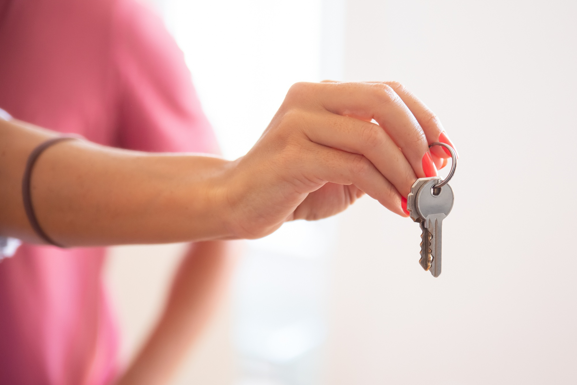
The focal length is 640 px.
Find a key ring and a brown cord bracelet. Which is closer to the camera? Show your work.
Key ring: at (451, 165), depth ≈ 36.2 cm
Brown cord bracelet: at (26, 185), depth ≈ 46.5 cm
Compare the depths: 36.2 < 46.5
Closer to the camera: key ring
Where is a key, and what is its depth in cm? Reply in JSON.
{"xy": [430, 219], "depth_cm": 37.6}
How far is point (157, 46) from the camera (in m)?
0.610
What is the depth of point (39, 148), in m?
0.471
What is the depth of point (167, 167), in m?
0.454
